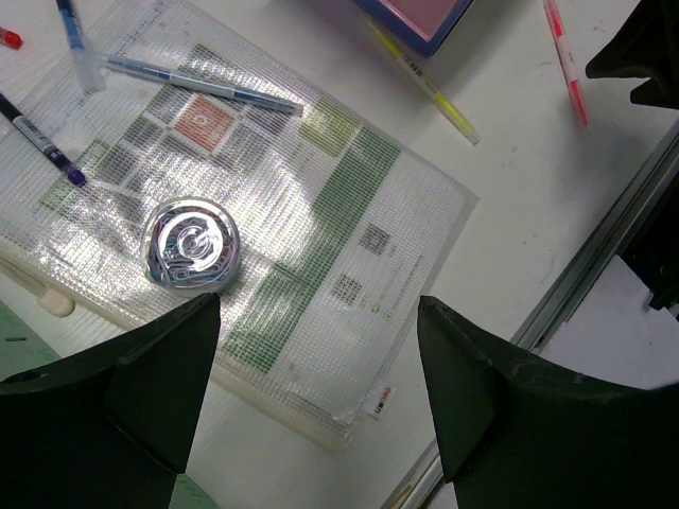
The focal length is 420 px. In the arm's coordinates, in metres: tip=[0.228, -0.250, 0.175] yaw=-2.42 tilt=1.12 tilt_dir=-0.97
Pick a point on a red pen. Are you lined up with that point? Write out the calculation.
Red pen: pixel (576, 95)
Going straight down, the gripper lands at: (272, 328)
Error right in the image ≈ 0.287 m
Error up in the image ≈ 0.228 m
Image right, in the arm's axes = (cos(yaw), sin(yaw)) = (cos(-2.42), sin(-2.42)) = (-0.751, -0.661)
Image up, in the arm's axes = (-sin(yaw), cos(yaw)) = (0.661, -0.751)
Move = error right * image right + error up * image up = 0.287 * (-0.751, -0.661) + 0.228 * (0.661, -0.751) = (-0.065, -0.361) m
New position = tip + move = (0.228, -0.250) + (-0.065, -0.361) = (0.163, -0.611) m
Length of the move = sqrt((-0.065)^2 + (-0.361)^2) = 0.367 m
Lined up (within 0.02 m)? 0.367 >= 0.02, so no
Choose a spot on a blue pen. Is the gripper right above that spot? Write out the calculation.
Blue pen: pixel (86, 66)
Going straight down, the gripper lands at: (272, 328)
Error right in the image ≈ -0.144 m
Error up in the image ≈ 0.188 m
Image right, in the arm's axes = (cos(yaw), sin(yaw)) = (cos(-2.42), sin(-2.42)) = (-0.751, -0.661)
Image up, in the arm's axes = (-sin(yaw), cos(yaw)) = (0.661, -0.751)
Move = error right * image right + error up * image up = -0.144 * (-0.751, -0.661) + 0.188 * (0.661, -0.751) = (0.232, -0.046) m
New position = tip + move = (0.228, -0.250) + (0.232, -0.046) = (0.460, -0.296) m
Length of the move = sqrt(0.232^2 + (-0.046)^2) = 0.237 m
Lined up (within 0.02 m)? 0.237 >= 0.02, so no
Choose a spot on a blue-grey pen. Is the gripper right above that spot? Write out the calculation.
Blue-grey pen: pixel (156, 73)
Going straight down, the gripper lands at: (272, 328)
Error right in the image ≈ -0.094 m
Error up in the image ≈ 0.187 m
Image right, in the arm's axes = (cos(yaw), sin(yaw)) = (cos(-2.42), sin(-2.42)) = (-0.751, -0.661)
Image up, in the arm's axes = (-sin(yaw), cos(yaw)) = (0.661, -0.751)
Move = error right * image right + error up * image up = -0.094 * (-0.751, -0.661) + 0.187 * (0.661, -0.751) = (0.194, -0.078) m
New position = tip + move = (0.228, -0.250) + (0.194, -0.078) = (0.422, -0.328) m
Length of the move = sqrt(0.194^2 + (-0.078)^2) = 0.209 m
Lined up (within 0.02 m)? 0.209 >= 0.02, so no
